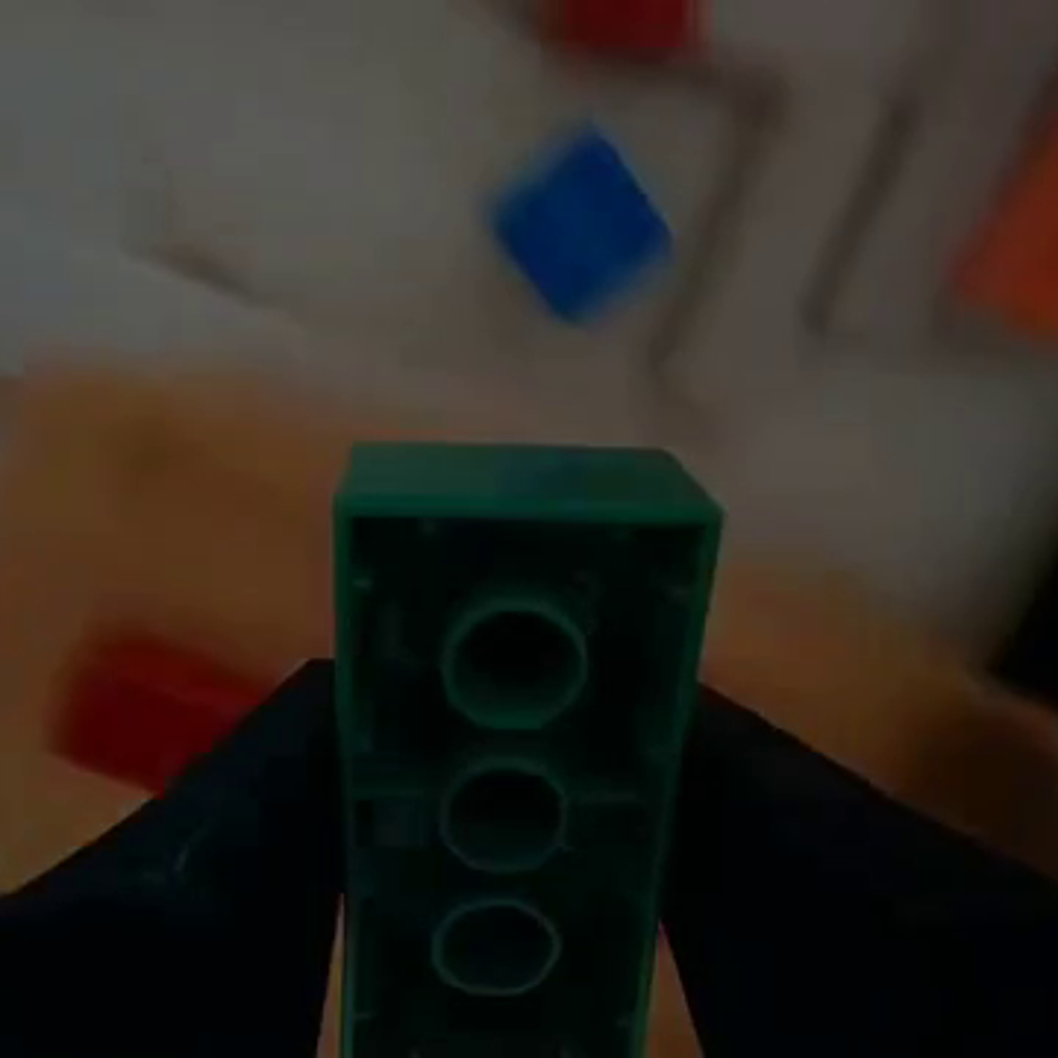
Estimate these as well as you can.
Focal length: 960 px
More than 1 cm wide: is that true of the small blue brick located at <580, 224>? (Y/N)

Y

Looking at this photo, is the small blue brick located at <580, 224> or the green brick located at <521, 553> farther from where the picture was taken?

small blue brick

